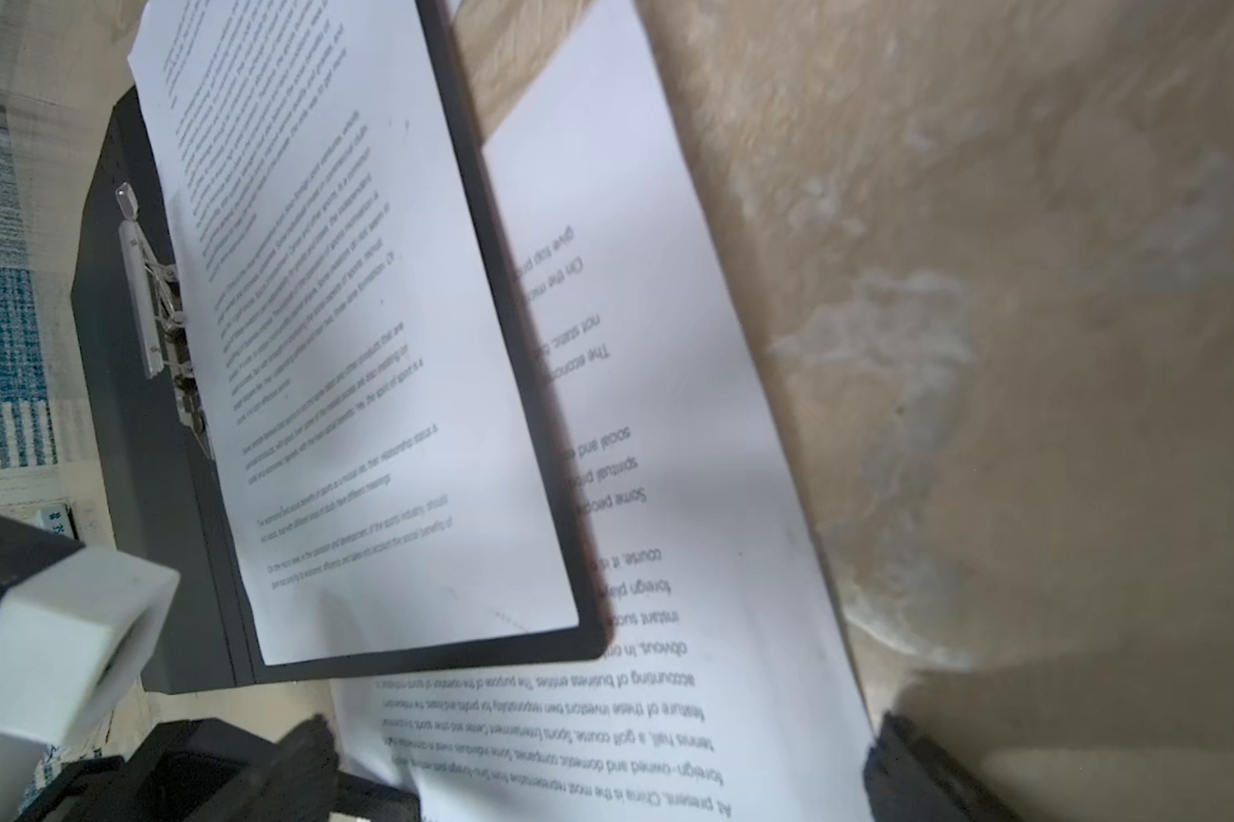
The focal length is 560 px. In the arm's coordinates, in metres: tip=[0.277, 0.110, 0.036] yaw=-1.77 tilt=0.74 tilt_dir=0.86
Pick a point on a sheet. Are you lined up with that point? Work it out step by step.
Sheet: at (643, 797)
Where the gripper would land, going straight down: (684, 684)
Error right in the image ≈ -0.010 m
Error up in the image ≈ -0.030 m
Image right, in the arm's axes = (cos(yaw), sin(yaw)) = (cos(-1.77), sin(-1.77)) = (-0.198, -0.980)
Image up, in the arm's axes = (-sin(yaw), cos(yaw)) = (0.980, -0.198)
Move = error right * image right + error up * image up = -0.010 * (-0.198, -0.980) + (-0.030) * (0.980, -0.198) = (-0.027, 0.016) m
New position = tip + move = (0.277, 0.110) + (-0.027, 0.016) = (0.250, 0.126) m
Distance to move = sqrt((-0.027)^2 + 0.016^2) = 0.031 m
Lined up (within 0.02 m)? 0.031 >= 0.02, so no
